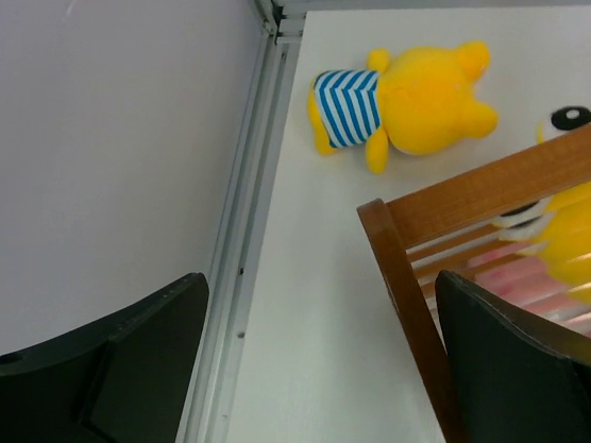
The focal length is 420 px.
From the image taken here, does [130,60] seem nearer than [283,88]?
Yes

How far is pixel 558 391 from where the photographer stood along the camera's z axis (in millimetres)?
67

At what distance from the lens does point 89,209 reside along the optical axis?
34.5 cm

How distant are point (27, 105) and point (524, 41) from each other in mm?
508

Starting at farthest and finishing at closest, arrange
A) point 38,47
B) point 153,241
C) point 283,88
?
point 283,88
point 153,241
point 38,47

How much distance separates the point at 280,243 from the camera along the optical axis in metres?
0.487

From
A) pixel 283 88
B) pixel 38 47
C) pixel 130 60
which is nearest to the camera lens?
pixel 38 47

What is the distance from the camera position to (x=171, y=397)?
116 mm

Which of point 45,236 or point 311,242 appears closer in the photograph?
point 45,236

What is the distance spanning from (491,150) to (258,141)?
0.939 feet

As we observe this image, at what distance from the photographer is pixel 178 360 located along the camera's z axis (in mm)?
121

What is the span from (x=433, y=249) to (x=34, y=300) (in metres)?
0.281

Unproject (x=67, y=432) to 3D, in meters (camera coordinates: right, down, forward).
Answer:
(-0.039, 0.036, 0.071)

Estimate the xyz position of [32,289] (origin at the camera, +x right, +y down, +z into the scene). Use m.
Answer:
(-0.187, 0.048, 0.302)

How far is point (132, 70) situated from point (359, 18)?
317mm

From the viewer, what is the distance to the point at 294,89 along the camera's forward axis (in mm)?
543

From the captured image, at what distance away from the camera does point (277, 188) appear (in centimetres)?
50.8

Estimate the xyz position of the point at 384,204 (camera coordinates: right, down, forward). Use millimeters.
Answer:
(34, -6, 156)

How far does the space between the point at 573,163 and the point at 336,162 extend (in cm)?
35.5

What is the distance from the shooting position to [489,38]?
0.491m

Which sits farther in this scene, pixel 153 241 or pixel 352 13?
pixel 352 13

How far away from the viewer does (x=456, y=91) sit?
1.306ft

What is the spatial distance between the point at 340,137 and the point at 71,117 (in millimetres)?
254
